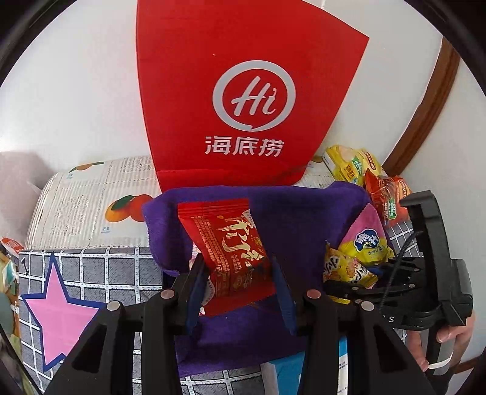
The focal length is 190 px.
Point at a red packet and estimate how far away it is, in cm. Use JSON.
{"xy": [221, 228], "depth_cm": 11.9}
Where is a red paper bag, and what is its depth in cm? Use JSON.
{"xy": [245, 84], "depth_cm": 14.5}
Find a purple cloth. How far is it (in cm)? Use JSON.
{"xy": [296, 220], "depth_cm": 26.7}
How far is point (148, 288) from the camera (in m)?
0.18
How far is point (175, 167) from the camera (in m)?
0.23
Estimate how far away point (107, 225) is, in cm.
22.0
